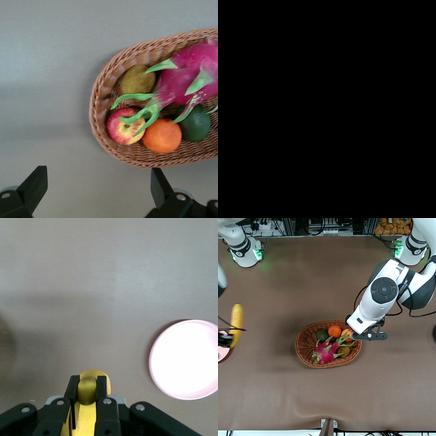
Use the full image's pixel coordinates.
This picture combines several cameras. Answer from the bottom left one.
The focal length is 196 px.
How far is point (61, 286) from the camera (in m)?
0.46
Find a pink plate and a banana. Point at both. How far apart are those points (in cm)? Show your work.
Pink plate: at (190, 359), depth: about 47.0 cm
Banana: at (89, 388), depth: about 15.5 cm
Offset in the image plane: about 23.1 cm
Depth offset = 47.0 - 15.5 = 31.5 cm
Distance = sqrt(offset in the image plane^2 + depth offset^2) = sqrt(23.1^2 + 31.5^2) = 39.1 cm
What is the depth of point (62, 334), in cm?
46.9
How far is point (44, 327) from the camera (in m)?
0.47
